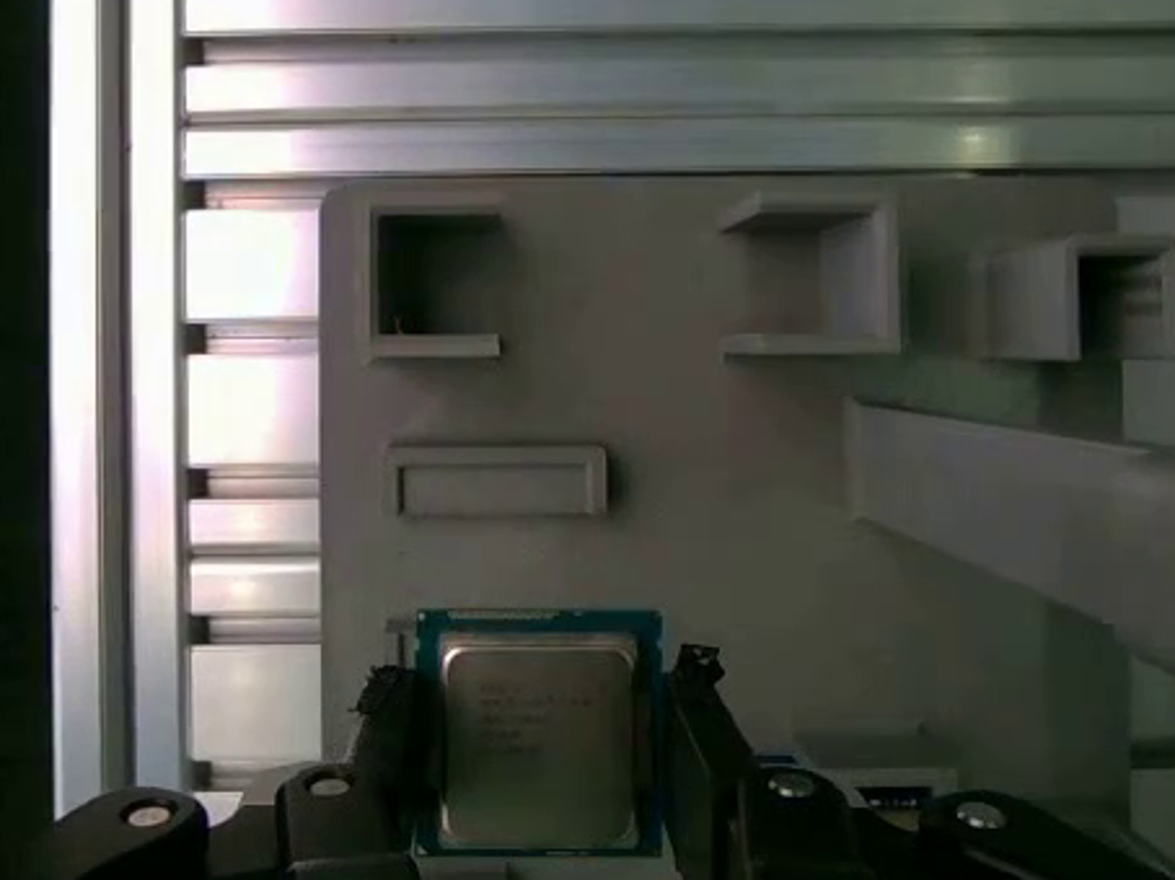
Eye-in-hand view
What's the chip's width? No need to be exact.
approximately 3cm
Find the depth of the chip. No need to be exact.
approximately 15cm
